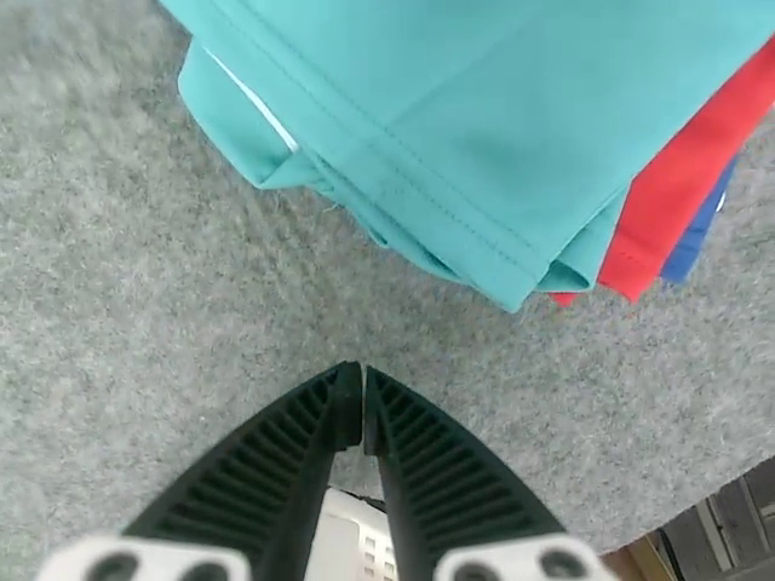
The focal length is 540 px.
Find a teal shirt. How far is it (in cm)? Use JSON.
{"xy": [509, 109], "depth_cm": 14.7}
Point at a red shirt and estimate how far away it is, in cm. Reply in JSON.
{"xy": [667, 218], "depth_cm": 17.1}
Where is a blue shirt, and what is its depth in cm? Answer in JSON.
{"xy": [692, 248], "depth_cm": 19.2}
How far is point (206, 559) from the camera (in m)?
0.073
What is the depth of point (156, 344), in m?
0.242
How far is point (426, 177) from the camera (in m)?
0.152
